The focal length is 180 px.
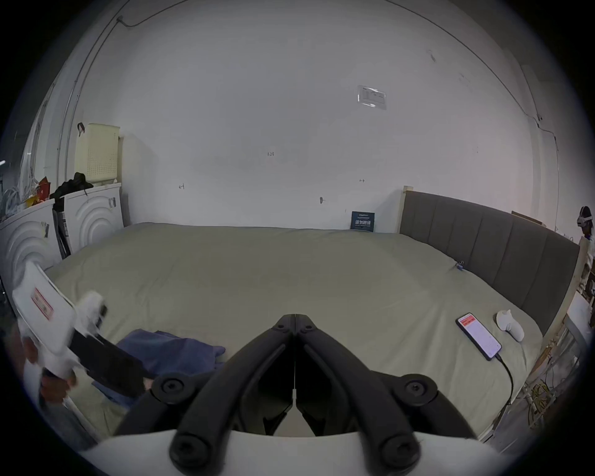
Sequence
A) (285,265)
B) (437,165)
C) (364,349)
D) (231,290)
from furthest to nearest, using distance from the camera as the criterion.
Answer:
(437,165) → (285,265) → (231,290) → (364,349)

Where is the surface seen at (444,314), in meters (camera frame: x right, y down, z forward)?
(0.397, 0.205, 0.336)

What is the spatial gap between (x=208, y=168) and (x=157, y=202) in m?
0.508

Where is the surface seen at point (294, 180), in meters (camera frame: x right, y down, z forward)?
(-0.021, -0.368, 1.073)

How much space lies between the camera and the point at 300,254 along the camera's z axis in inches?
27.60

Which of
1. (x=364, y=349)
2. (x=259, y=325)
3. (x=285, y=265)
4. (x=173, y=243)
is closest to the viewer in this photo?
(x=364, y=349)

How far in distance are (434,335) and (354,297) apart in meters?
0.233

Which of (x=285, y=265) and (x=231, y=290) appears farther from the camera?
(x=285, y=265)

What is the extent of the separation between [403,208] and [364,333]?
103.3 cm

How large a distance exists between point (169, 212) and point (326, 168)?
1.166m

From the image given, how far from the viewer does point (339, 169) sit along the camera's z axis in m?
1.065

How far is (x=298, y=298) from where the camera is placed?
431 millimetres

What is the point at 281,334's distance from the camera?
0.082 m

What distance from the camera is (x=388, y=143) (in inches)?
39.84

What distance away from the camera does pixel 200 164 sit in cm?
100.0

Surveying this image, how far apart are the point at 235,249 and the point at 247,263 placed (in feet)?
0.490

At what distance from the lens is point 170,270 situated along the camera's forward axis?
0.488 m

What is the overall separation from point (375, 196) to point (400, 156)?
36.7 cm

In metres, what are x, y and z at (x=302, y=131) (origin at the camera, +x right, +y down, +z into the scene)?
(0.032, -0.673, 0.978)

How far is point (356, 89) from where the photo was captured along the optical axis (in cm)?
88.1

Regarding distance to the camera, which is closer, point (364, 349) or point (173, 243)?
point (364, 349)

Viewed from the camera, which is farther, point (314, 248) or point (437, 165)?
point (437, 165)

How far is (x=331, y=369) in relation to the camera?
56 mm
